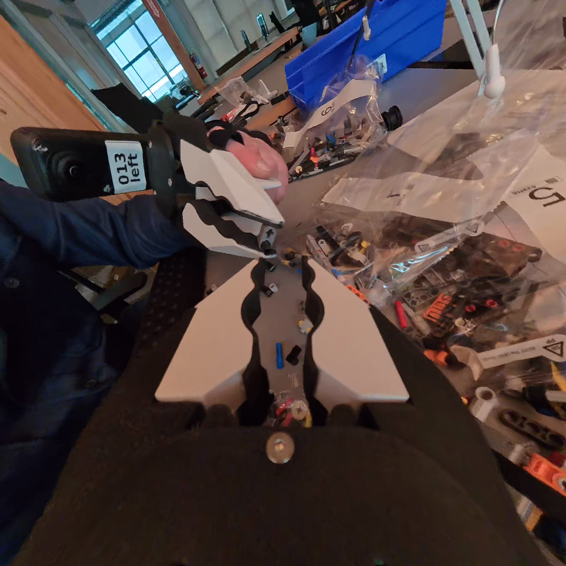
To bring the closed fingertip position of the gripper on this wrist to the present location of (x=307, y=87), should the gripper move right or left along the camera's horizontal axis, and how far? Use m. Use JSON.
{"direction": "right", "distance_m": 0.050}

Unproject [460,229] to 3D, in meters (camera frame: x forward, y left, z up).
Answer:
(0.176, -0.131, 0.040)

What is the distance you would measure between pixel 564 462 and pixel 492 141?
0.25 meters

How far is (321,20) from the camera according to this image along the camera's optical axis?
3323 millimetres

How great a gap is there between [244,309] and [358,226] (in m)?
0.20

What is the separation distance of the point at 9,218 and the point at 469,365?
520 millimetres

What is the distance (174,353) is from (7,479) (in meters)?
0.35

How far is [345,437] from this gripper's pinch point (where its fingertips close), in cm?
11.3

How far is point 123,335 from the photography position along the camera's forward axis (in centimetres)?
41.8

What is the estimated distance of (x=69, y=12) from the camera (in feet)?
12.11

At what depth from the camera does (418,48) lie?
46.6 cm

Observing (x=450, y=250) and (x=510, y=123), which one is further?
(x=510, y=123)

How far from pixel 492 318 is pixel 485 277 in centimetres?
3.1

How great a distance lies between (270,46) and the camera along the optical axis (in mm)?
1461

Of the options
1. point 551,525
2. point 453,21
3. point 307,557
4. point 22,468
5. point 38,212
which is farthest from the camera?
point 453,21

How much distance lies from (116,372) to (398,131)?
0.54 m

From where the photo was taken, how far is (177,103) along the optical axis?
4.58m

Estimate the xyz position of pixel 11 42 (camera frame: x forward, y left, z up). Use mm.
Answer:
(521, 595, 526)

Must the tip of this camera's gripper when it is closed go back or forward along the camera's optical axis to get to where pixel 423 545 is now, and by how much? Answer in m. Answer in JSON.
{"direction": "back", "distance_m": 0.114}

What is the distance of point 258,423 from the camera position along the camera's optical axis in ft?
0.60

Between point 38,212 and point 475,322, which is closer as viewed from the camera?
point 475,322

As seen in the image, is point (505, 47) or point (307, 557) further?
point (505, 47)

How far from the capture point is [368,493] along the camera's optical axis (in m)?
0.04

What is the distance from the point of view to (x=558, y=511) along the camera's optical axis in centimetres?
8.3

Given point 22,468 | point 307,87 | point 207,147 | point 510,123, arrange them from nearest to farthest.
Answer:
point 207,147 → point 510,123 → point 22,468 → point 307,87

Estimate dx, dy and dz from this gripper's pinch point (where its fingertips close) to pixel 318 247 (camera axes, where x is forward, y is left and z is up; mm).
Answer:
(109, -38, 24)

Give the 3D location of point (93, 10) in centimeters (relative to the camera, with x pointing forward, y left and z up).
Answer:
(401.5, 320.2, 460.3)
